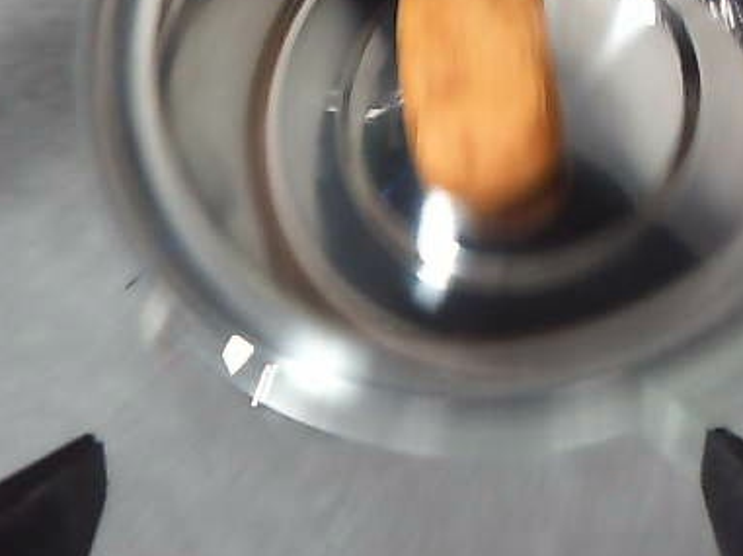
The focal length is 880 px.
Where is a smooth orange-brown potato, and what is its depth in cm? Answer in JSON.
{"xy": [472, 36], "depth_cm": 27.6}
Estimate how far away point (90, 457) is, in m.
0.117
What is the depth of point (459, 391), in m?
0.218
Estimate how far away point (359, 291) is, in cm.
33.3
